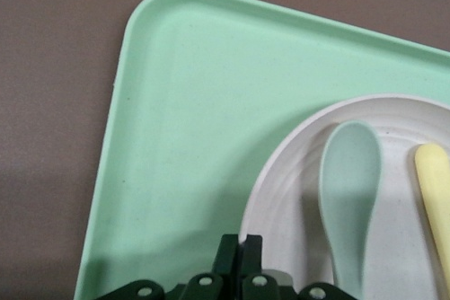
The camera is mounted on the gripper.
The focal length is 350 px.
> Report the point-to-point distance between the tray near (x=221, y=71) and the spoon near (x=348, y=178). I need it in metres. Format: JSON
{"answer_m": 0.088}
> Looking at this picture, how long is the spoon near (x=348, y=178)? I need it in metres. Format: JSON
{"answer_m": 0.081}
> What's the camera depth reading for the spoon near (x=348, y=178)? I need it in metres. Format: JSON
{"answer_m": 0.180}
